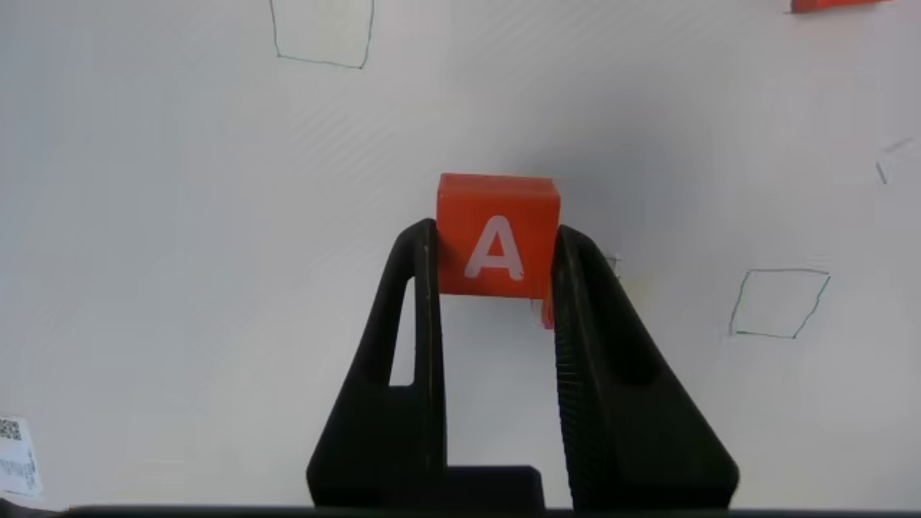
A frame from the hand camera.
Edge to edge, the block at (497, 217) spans 2.9 cm.
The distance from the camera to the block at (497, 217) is 11.5 cm.
